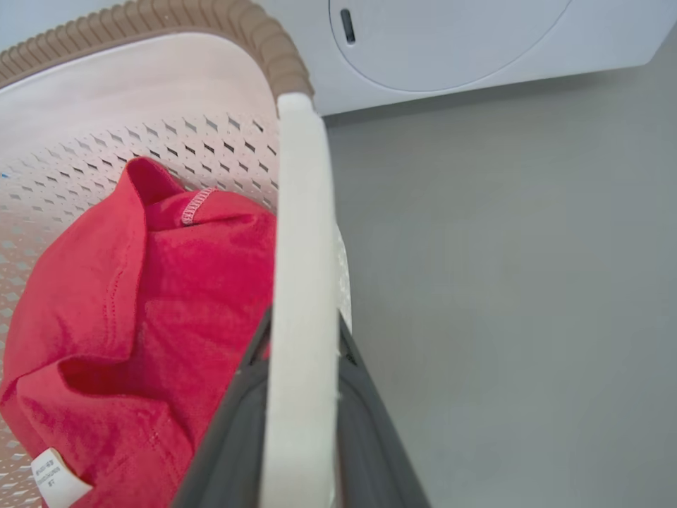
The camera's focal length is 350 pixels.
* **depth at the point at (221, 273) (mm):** 161
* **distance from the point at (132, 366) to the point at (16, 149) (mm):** 131
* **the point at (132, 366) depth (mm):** 158
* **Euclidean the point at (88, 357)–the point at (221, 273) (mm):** 74
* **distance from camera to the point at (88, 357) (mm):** 149
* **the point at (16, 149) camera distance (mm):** 161
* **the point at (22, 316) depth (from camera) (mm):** 158
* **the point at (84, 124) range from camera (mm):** 148
